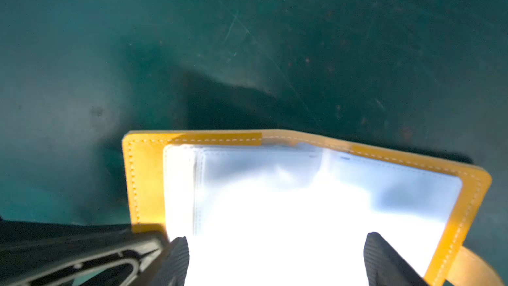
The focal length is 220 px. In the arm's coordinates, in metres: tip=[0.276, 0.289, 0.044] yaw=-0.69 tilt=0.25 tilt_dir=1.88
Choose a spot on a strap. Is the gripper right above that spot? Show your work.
Strap: at (472, 276)
Spot straight below the gripper: (274, 212)
Error right in the image ≈ 0.102 m
Error up in the image ≈ -0.029 m
Image right, in the arm's axes = (cos(yaw), sin(yaw)) = (cos(-0.69), sin(-0.69)) = (0.771, -0.637)
Image up, in the arm's axes = (-sin(yaw), cos(yaw)) = (0.637, 0.771)
Move = error right · image right + error up · image up = 0.102 · (0.771, -0.637) + (-0.029) · (0.637, 0.771) = (0.060, -0.087) m
Goal = tip + move = (0.276, 0.289) + (0.060, -0.087) = (0.336, 0.202) m
Distance to move = √(0.060² + (-0.087)²) = 0.106 m
Lined up (within 0.02 m)? 0.106 ≥ 0.02, so no
